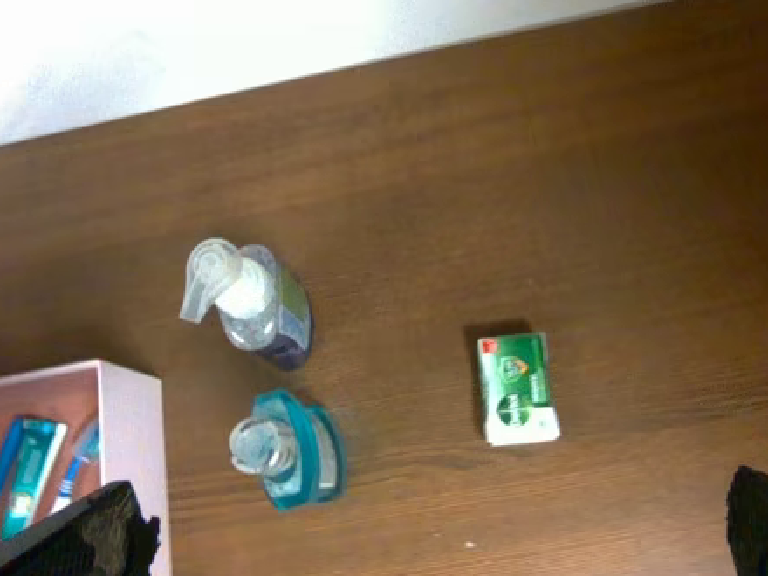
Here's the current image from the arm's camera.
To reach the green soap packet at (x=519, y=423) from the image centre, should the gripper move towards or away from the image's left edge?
Away from.
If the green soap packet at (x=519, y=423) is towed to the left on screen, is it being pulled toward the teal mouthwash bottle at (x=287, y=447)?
Yes.
